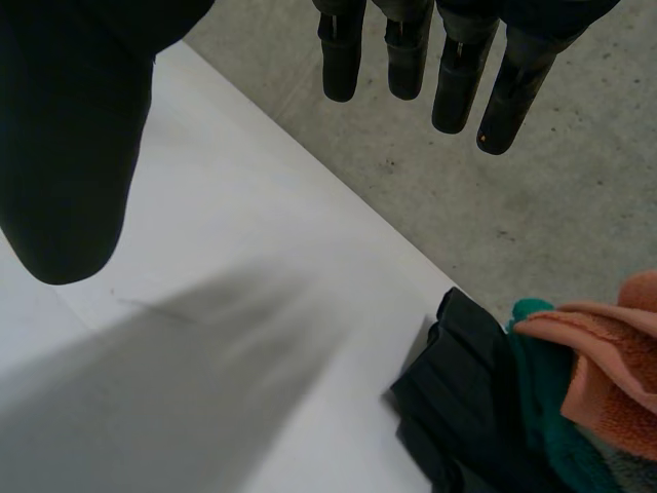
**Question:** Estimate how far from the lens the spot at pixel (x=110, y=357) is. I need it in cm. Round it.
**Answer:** Somewhere near 17 centimeters.

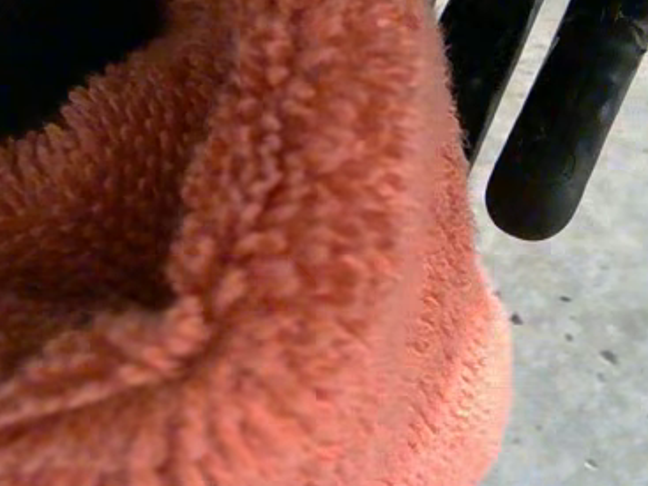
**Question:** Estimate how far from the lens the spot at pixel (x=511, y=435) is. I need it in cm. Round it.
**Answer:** Somewhere near 53 centimeters.

